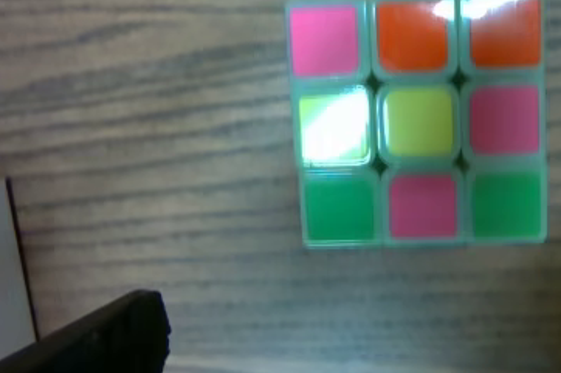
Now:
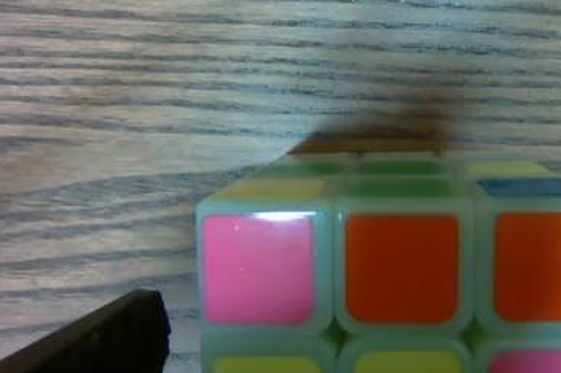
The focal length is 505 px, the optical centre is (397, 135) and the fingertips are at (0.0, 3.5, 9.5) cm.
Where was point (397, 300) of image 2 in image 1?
[410, 56]
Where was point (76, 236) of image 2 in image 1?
[183, 93]
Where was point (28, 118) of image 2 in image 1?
[144, 7]
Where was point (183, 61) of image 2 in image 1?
out of view
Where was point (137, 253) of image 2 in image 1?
[227, 103]
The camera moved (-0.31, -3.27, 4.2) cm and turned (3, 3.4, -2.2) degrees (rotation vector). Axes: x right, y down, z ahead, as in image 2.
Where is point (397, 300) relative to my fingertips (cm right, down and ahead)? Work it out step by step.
In image 1: (410, 56)
Lens distortion: small
Corrected for the turn = (410, 56) rotated by (-3, -3.4, 2.2) degrees = (383, 83)
Parallax in y = 83 - 300 = -217 px
Pixels from centre = 83 - 135 = -52 px
Depth = (focal length · move down - pixels from centre · move ahead) / parallax = (505 · (-3.27) - (-52) · 4.2) / (-217) = (-1651.35 - (-218.4)) / (-217) = -1432.95 / (-217) = 6.6 cm
Right of the camera = (x - centre x) · depth / focal length = (397 - 397) · 6.6 / 505 = 0.0 cm
Down from the camera = (y - centre y) · depth / focal length = (300 - 135) · 6.6 / 505 = 2.2 cm
Offset = (right, down, depth) - fingertips = (0.0, 2.2, 6.6) - (0.0, 3.5, 9.5) = (0.0, -1.3, -2.9) cm
Is that point where the fingertips would close? no
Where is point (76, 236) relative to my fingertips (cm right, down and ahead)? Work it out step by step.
In image 1: (183, 93)
Lens distortion: small
Corrected for the turn = (183, 93) rotated by (-3, -3.4, 2.2) degrees = (149, 110)
Parallax in y = 110 - 236 = -126 px
Pixels from centre = 110 - 135 = -25 px
Depth = (focal length · move down - pixels from centre · move ahead) / parallax = (505 · (-3.27) - (-25) · 4.2) / (-126) = (-1651.35 - (-105)) / (-126) = -1546.35 / (-126) = 12.3 cm
Right of the camera = (x - centre x) · depth / focal length = (76 - 397) · 12.3 / 505 = -7.8 cm
Down from the camera = (y - centre y) · depth / focal length = (236 - 135) · 12.3 / 505 = 2.5 cm
Offset = (right, down, depth) - fingertips = (-7.8, 2.5, 12.3) - (0.0, 3.5, 9.5) = (-7.8, -1.0, 2.8) cm
Is that point where the fingertips would close? no
